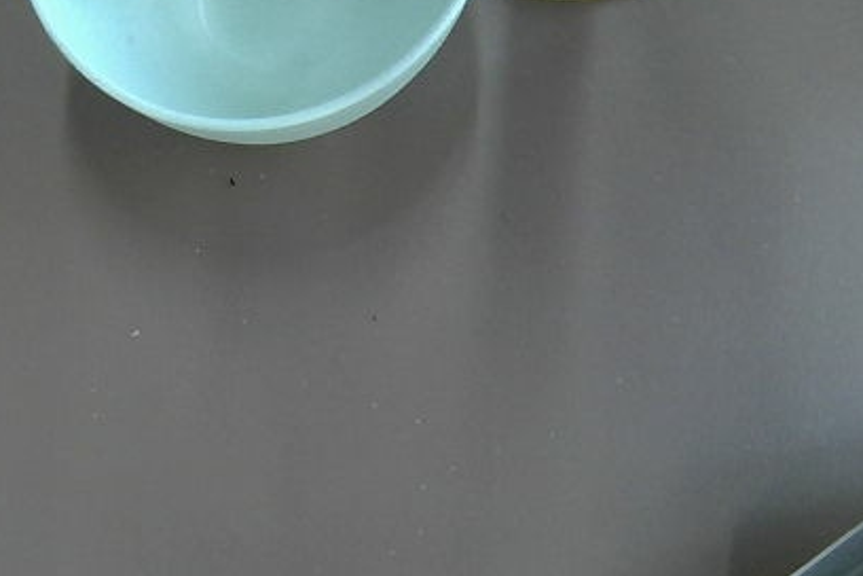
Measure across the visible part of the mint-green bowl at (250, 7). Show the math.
Actual size ≈ 11.4 cm
Opposite edges: (41, 22), (455, 22)
Size in pixels = 455 − 41 = 414 px
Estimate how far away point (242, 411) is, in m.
0.313
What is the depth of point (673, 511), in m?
0.295
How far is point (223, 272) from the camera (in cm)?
31.7
